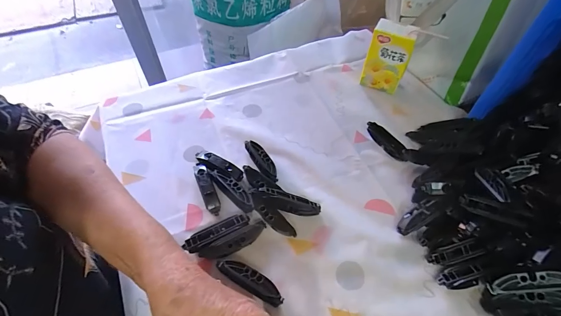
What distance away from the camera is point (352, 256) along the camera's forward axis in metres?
0.34

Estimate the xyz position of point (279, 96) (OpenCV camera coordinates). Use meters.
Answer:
(-0.002, -0.108, 0.507)

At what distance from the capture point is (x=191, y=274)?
8.90 inches

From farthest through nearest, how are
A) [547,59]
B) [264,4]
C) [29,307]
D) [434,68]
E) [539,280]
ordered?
[264,4], [434,68], [547,59], [539,280], [29,307]

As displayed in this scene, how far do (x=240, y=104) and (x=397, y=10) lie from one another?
296mm

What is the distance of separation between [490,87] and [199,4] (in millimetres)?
853

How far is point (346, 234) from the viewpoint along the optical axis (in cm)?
36.1

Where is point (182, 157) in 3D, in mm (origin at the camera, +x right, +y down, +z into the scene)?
(-145, 0, 430)

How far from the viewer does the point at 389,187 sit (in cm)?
40.2

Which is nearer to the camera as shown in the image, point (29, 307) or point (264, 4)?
point (29, 307)

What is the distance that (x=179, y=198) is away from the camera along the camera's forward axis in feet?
1.27

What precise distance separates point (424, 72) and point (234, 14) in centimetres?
63.4

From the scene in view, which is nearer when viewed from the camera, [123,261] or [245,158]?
[123,261]

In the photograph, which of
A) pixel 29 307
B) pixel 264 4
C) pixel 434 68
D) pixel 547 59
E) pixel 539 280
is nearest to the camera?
pixel 29 307

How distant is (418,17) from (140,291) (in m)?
0.54

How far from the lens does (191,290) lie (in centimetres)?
21.4

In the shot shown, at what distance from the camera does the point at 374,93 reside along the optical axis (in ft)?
1.68

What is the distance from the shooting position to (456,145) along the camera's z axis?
0.40m

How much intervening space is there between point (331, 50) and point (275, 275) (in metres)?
0.45

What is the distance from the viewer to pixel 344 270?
33.6 centimetres

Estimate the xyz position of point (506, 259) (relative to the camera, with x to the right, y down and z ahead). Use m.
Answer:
(0.241, 0.108, 0.310)

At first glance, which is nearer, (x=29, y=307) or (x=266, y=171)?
(x=29, y=307)

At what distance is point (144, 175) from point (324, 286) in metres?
0.28
